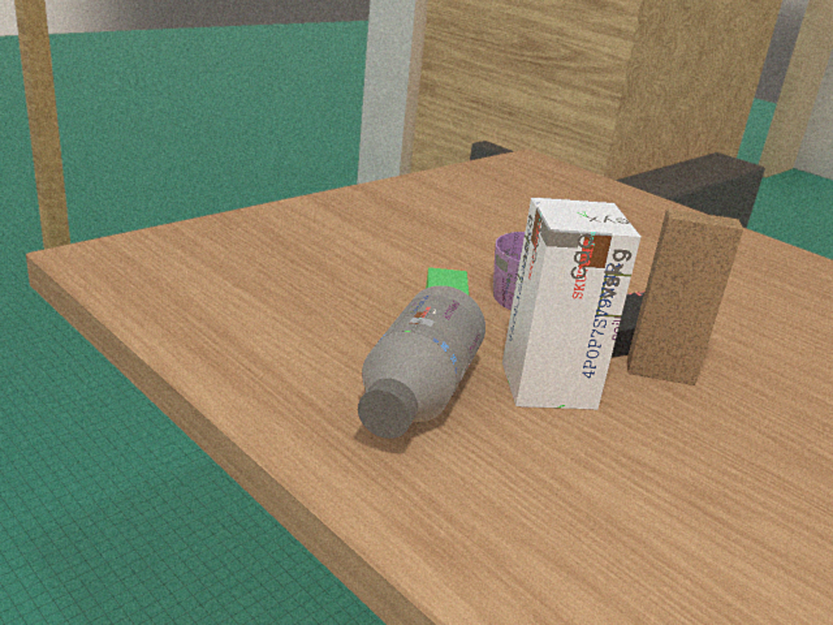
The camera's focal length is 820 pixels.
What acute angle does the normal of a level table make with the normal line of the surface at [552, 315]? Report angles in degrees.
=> 90°.
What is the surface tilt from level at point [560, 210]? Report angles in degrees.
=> 0°.
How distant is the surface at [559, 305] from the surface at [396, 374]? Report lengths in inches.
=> 4 inches.
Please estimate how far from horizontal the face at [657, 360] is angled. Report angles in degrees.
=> 90°.
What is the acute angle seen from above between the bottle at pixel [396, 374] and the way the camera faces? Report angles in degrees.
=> 16°.
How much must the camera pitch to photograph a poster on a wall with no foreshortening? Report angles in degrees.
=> 28°.
